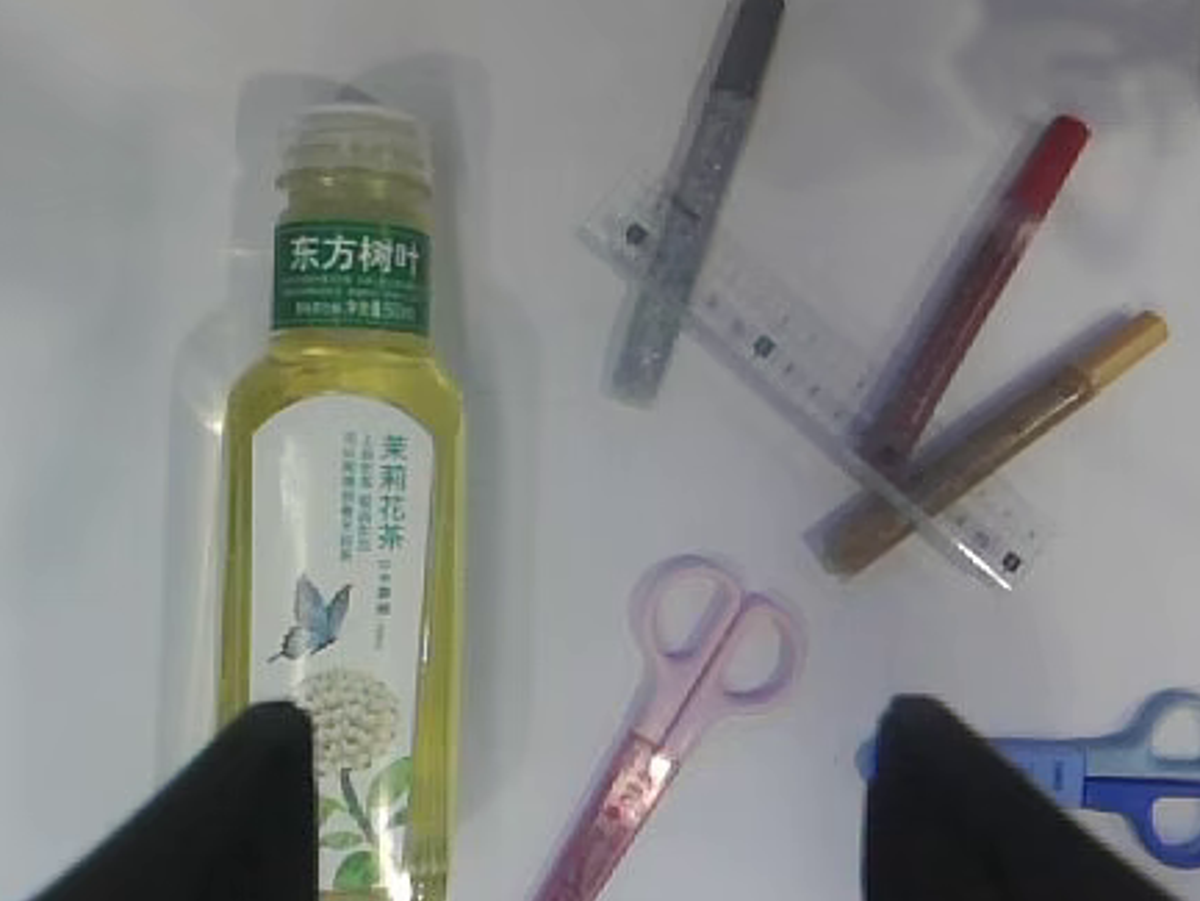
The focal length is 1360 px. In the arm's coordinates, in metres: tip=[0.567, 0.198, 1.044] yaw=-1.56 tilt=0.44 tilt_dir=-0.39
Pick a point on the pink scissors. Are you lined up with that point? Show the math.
Pink scissors: pixel (688, 694)
Spot straight below the gripper: (422, 607)
Gap right in the image ≈ 0.084 m
Gap up in the image ≈ -0.031 m
Image right, in the arm's axes = (cos(yaw), sin(yaw)) = (cos(-1.56), sin(-1.56)) = (0.011, -1.000)
Image up, in the arm's axes = (-sin(yaw), cos(yaw)) = (1.000, 0.011)
Move = gap right × image right + gap up × image up = 0.084 × (0.011, -1.000) + (-0.031) × (1.000, 0.011) = (-0.030, -0.084) m
Goal = tip + move = (0.567, 0.198) + (-0.030, -0.084) = (0.537, 0.114) m
Length of the move = √((-0.030)² + (-0.084)²) = 0.089 m
Lined up (within 0.02 m)? 0.089 ≥ 0.02, so no
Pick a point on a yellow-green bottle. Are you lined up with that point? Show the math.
Yellow-green bottle: pixel (342, 425)
Spot straight below the gripper: (422, 607)
Gap right in the image ≈ -0.020 m
Gap up in the image ≈ 0.044 m
Image right, in the arm's axes = (cos(yaw), sin(yaw)) = (cos(-1.56), sin(-1.56)) = (0.011, -1.000)
Image up, in the arm's axes = (-sin(yaw), cos(yaw)) = (1.000, 0.011)
Move = gap right × image right + gap up × image up = -0.020 × (0.011, -1.000) + 0.044 × (1.000, 0.011) = (0.044, 0.020) m
Goal = tip + move = (0.567, 0.198) + (0.044, 0.020) = (0.611, 0.218) m
Length of the move = √(0.044² + 0.020²) = 0.048 m
Lined up (within 0.02 m)? 0.048 ≥ 0.02, so no
